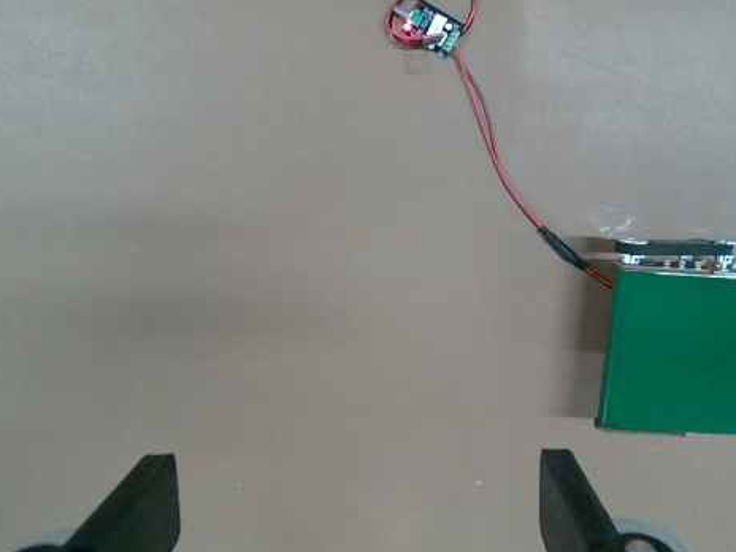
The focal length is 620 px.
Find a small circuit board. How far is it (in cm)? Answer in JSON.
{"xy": [425, 24], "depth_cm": 56.1}
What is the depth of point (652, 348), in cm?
55.2
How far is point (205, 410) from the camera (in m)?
0.63
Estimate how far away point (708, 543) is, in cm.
66.0
